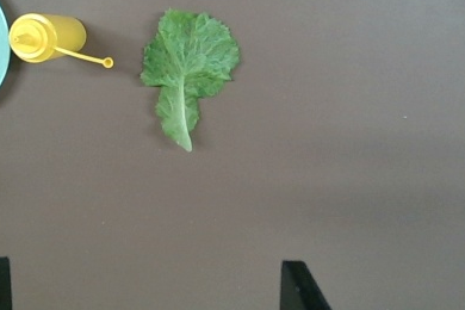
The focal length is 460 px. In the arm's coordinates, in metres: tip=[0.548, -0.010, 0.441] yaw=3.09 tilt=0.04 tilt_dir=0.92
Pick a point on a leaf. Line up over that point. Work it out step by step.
Leaf: pixel (192, 54)
Going straight down, the gripper lands at: (175, 102)
Offset right in the picture ≈ 0.022 m
Offset up in the picture ≈ 0.059 m
Picture right, in the arm's axes = (cos(yaw), sin(yaw)) = (cos(3.09), sin(3.09)) = (-0.999, 0.052)
Picture up, in the arm's axes = (-sin(yaw), cos(yaw)) = (-0.052, -0.999)
Move = offset right · picture right + offset up · picture up = 0.022 · (-0.999, 0.052) + 0.059 · (-0.052, -0.999) = (-0.025, -0.058) m
Target = tip + move = (0.548, -0.010) + (-0.025, -0.058) = (0.523, -0.068) m
Length of the move = √((-0.025)² + (-0.058)²) = 0.063 m
Lined up before moving (within 0.02 m)? 0.063 ≥ 0.02, so no
